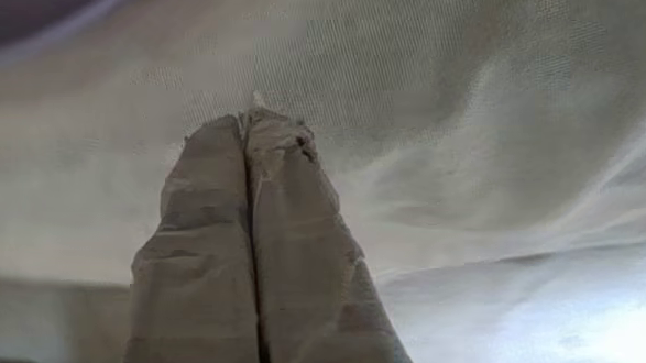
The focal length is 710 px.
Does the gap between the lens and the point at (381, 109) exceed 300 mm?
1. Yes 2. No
2. No
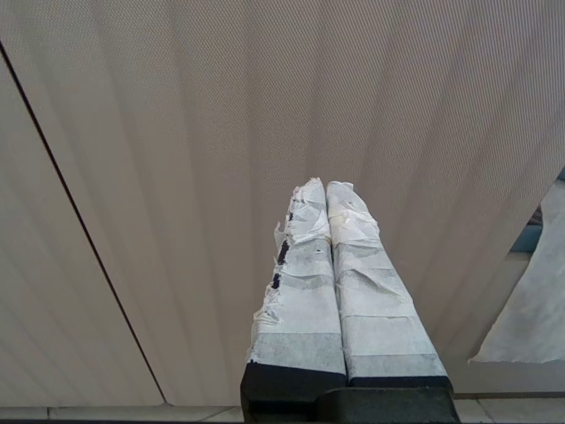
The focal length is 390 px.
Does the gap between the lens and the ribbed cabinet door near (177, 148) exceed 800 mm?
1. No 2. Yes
1. No
